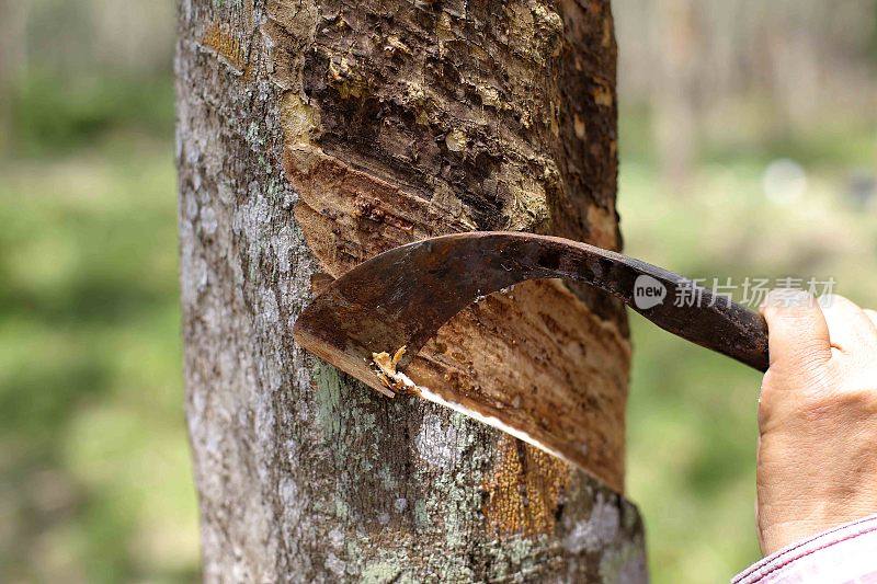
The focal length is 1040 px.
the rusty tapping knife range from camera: 37.4 cm
